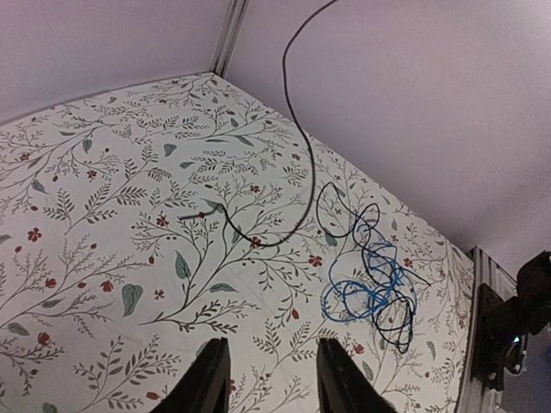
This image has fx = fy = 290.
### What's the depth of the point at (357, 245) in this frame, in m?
0.388 m

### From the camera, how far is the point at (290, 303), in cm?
28.8 cm

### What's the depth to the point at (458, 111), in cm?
44.0 cm

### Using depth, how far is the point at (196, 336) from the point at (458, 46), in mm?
570 mm

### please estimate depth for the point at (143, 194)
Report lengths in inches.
12.6 in

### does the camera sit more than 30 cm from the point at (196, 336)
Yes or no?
No

